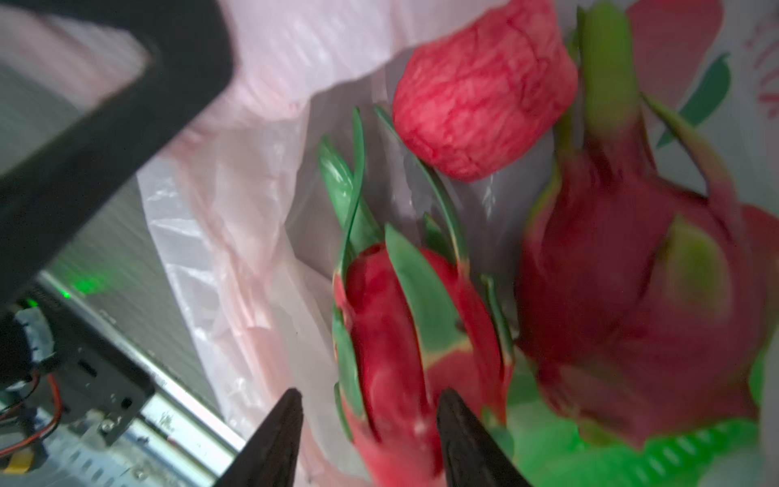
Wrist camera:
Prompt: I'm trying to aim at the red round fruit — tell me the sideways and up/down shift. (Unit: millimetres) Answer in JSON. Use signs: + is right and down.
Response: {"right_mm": 33, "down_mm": -90}

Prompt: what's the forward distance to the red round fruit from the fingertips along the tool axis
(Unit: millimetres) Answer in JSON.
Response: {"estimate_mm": 39}

